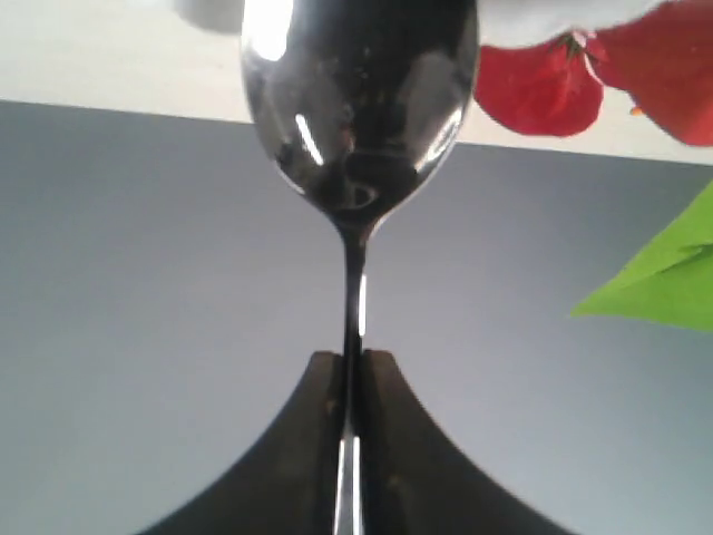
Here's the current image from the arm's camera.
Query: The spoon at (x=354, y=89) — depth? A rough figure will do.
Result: approx. 10 cm
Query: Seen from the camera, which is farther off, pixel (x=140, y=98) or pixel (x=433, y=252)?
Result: pixel (x=433, y=252)
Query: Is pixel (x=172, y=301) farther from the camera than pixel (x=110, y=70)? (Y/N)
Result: Y
